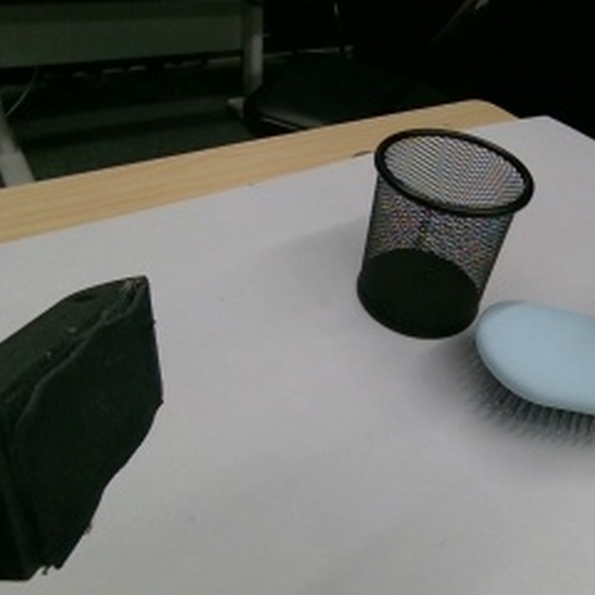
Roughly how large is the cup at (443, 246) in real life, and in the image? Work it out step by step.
True size ≈ 12.7 cm
Opposite edges: (431, 336), (459, 132)
Size in the image = √((459 − 431)² + (336 − 132)²) = 206 px
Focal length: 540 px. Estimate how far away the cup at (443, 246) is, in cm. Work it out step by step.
Distance = focal length × true size / size in the image = 540 × 12.7 / 206 = 33.3 cm
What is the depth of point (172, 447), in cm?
25.7
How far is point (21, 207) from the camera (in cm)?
39.3
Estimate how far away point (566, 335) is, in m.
0.302
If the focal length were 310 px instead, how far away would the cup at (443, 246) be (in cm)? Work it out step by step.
Distance = focal length × true size / size in the image = 310 × 12.7 / 206 = 19.1 cm
